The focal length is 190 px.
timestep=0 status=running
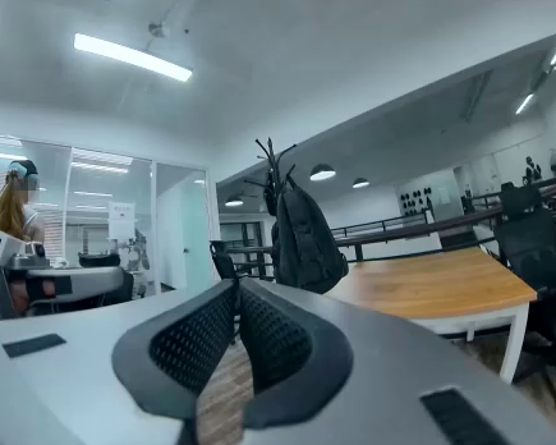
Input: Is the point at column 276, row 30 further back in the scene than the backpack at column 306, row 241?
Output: Yes.
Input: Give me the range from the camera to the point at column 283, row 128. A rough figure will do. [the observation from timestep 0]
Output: I'd estimate 2.3 m.
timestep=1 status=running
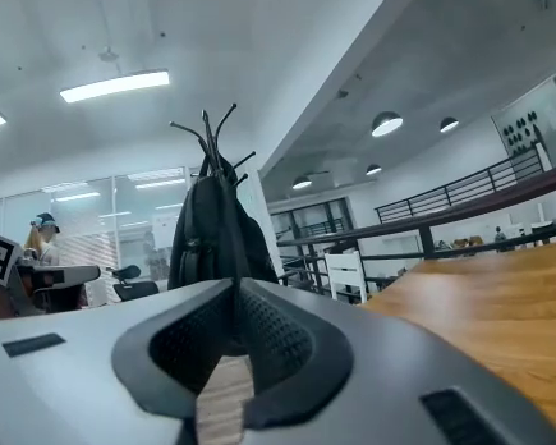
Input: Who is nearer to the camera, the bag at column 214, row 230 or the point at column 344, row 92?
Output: the bag at column 214, row 230
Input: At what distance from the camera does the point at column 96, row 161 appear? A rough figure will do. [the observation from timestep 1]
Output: 2.1 m, roughly.
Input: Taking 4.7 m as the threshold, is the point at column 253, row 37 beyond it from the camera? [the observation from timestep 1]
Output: No.
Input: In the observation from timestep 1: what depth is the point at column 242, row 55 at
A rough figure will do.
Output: Somewhere near 2.1 m.
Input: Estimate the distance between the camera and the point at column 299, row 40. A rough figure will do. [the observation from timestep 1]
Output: Roughly 1.4 m.
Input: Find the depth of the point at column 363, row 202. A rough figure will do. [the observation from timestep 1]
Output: 7.0 m, roughly.
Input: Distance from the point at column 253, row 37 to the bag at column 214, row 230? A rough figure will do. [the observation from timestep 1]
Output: Roughly 2.9 m in a straight line.
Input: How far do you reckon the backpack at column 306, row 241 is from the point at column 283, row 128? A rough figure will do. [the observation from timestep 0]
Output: Looks like 1.9 m.
